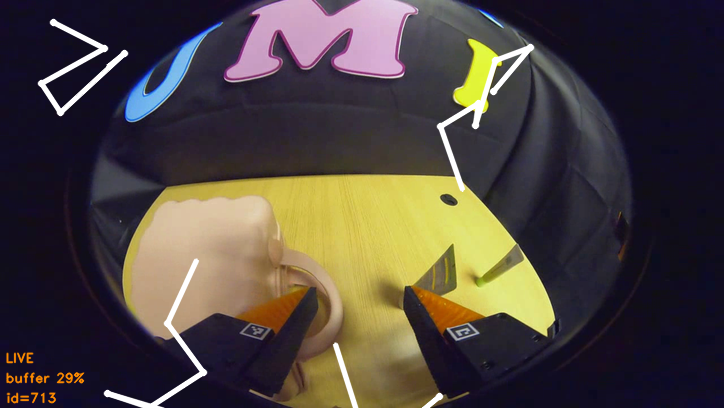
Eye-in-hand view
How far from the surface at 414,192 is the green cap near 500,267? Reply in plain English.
A straight line from the green cap near 500,267 to the surface at 414,192 would be 34.3 centimeters long.

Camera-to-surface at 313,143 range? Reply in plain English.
From the viewpoint of this photo, the surface at 313,143 is 40.6 centimeters away.

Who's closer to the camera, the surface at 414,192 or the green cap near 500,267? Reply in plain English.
In the depth comparison of the surface at 414,192 and the green cap near 500,267, the closer one is the green cap near 500,267.

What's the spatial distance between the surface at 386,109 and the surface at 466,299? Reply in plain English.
From the surface at 386,109 to the surface at 466,299 it is 48.8 centimeters.

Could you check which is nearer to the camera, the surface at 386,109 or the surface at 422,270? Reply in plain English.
Measured from the camera, the closer of the surface at 386,109 and the surface at 422,270 is the surface at 422,270.

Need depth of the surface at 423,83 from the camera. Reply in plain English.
The scene depth at the surface at 423,83 is 31.1 centimeters.

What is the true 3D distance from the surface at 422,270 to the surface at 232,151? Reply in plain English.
Going straight from the surface at 422,270 to the surface at 232,151 covers 53.2 centimeters.

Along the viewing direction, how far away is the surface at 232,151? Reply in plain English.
The picture puts the surface at 232,151 at a depth of 35.4 centimeters.

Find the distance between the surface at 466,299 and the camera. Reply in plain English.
The camera sees the surface at 466,299 at a depth of 25.7 centimeters.

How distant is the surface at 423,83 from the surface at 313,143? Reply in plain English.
From the surface at 313,143 to the surface at 423,83 it is 31.9 centimeters.

